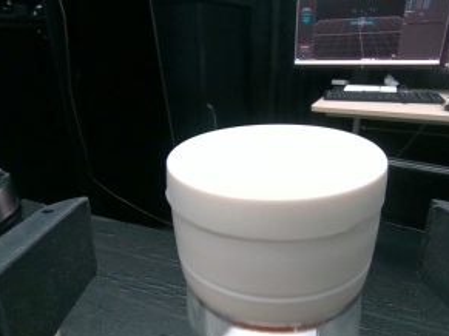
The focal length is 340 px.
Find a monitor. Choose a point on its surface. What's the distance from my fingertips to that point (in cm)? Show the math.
Where the fingertips would meet: pixel (251, 204), depth ≈ 11.2 cm
Monitor: pixel (354, 33), depth ≈ 178.5 cm
Forward = object depth - fingertip depth = 178.5 - 11.2 = 167.3 cm
Right of the fingertips ≈ 68.2 cm
Down from the fingertips ≈ -81.9 cm
Straight-line distance = √(forward² + right² + down²) = √(167.3² + 68.2² + (-81.9)²) = 198.4 cm
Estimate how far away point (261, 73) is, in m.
2.302
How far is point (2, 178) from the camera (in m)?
0.164
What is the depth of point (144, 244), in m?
0.315
